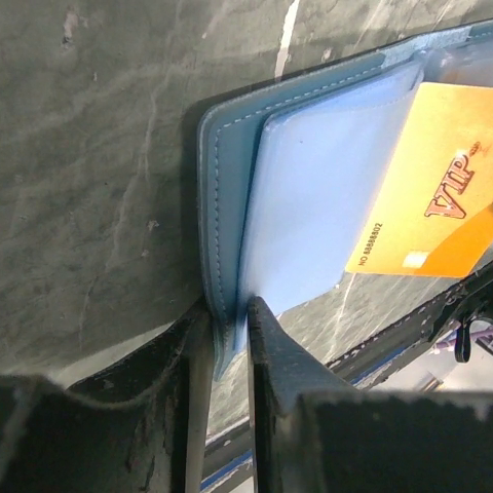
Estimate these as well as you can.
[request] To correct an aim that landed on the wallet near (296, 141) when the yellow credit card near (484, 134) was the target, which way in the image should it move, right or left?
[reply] Right.
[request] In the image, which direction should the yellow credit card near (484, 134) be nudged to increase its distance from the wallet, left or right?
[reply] Right.
